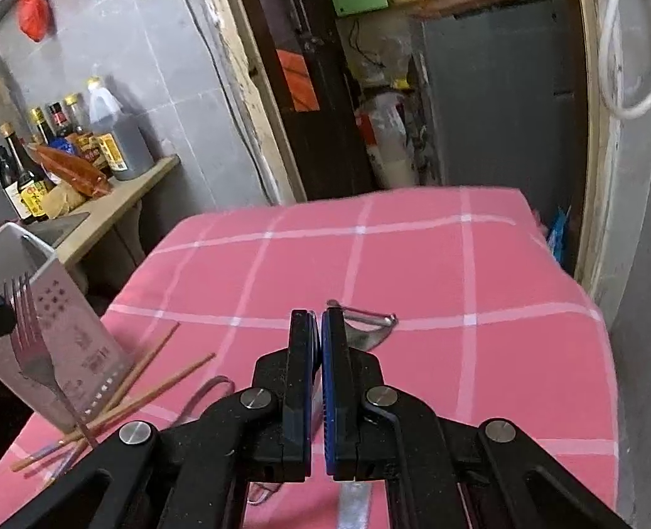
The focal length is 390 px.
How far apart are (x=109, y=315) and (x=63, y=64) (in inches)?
29.86

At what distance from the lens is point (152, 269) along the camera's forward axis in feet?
1.46

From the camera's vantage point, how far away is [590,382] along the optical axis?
194 mm

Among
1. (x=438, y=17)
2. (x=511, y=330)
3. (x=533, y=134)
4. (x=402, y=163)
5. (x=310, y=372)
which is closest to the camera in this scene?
(x=310, y=372)

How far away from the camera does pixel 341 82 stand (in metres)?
1.46

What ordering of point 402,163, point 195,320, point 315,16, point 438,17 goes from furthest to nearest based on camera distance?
1. point 402,163
2. point 315,16
3. point 438,17
4. point 195,320

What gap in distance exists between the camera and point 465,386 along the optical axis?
22.8cm

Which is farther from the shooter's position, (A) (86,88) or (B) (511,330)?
(A) (86,88)

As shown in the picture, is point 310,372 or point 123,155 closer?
point 310,372

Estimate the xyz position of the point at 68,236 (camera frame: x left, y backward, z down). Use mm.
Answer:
(500, -632, -42)

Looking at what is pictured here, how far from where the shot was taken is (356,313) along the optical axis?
1.021 feet

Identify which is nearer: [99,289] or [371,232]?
[371,232]

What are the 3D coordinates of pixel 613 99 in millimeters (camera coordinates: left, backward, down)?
(-531, -510, -278)

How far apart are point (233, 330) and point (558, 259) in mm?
970

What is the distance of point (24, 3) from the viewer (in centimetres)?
54.5

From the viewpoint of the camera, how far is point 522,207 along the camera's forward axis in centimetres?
36.2

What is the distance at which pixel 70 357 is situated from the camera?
271 mm

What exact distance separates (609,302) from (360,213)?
2.810 ft

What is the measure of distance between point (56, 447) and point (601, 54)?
2.699 ft

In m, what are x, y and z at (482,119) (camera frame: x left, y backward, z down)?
(-0.454, -0.984, -0.403)

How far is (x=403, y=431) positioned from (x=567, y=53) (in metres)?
1.15

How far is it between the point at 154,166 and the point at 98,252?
26.2 centimetres

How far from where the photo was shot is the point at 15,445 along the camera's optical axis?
26.5cm
